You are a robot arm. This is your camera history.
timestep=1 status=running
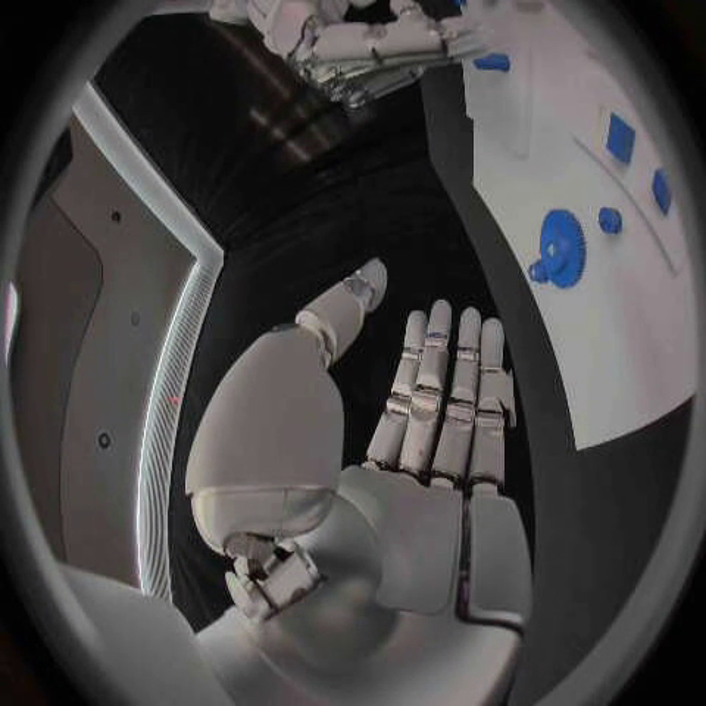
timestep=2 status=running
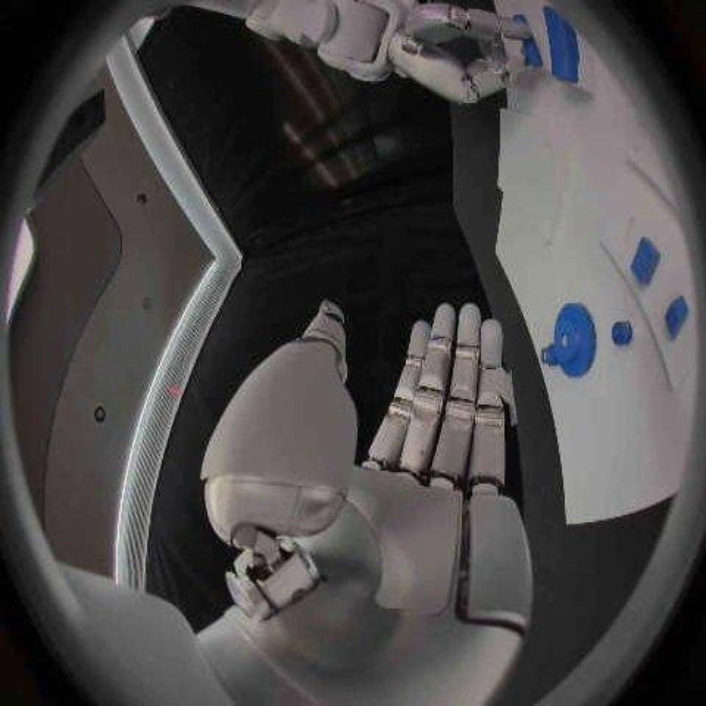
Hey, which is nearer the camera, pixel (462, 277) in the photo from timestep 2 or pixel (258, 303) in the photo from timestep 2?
Going with pixel (462, 277) in the photo from timestep 2.
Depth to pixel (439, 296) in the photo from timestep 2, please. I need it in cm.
Looks like 79.9 centimetres.
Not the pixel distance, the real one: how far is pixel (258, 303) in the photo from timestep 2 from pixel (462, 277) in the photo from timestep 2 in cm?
approx 126.3 centimetres
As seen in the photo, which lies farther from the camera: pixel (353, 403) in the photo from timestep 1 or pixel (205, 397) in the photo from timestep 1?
Pixel (205, 397) in the photo from timestep 1 is more distant.
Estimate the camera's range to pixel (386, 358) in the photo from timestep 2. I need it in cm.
Depth: 78.7 centimetres.
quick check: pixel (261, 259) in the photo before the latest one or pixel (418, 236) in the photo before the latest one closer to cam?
Pixel (418, 236) in the photo before the latest one is in front.
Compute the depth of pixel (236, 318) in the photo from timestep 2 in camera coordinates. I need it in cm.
I'd say 135.0 centimetres.
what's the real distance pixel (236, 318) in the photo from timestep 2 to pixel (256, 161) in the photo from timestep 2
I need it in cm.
Around 96.9 centimetres.
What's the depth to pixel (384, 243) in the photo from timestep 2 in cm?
Approximately 105.4 centimetres.
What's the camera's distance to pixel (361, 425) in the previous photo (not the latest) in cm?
It's 68.4 centimetres away.
